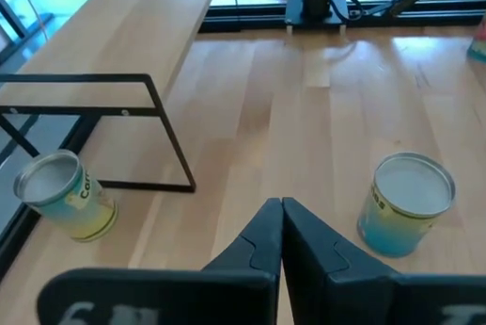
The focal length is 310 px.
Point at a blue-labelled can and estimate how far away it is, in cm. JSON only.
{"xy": [412, 192], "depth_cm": 27.0}
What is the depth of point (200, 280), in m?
0.035
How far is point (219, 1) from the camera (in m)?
0.693
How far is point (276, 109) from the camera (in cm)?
48.7
